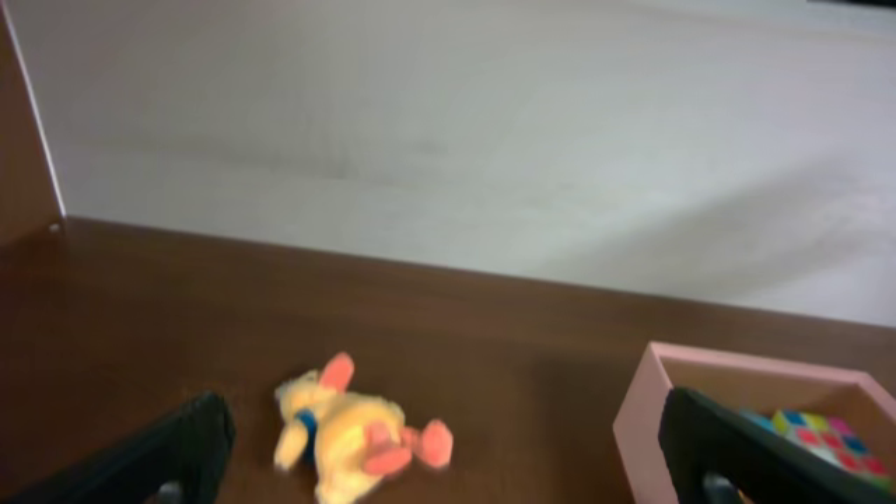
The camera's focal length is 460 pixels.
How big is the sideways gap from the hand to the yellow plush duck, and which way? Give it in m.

Left: 0.073 metres

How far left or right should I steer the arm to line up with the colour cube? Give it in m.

Right: 0.308 metres

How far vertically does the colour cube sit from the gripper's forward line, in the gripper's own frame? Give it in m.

Down: 0.227 metres

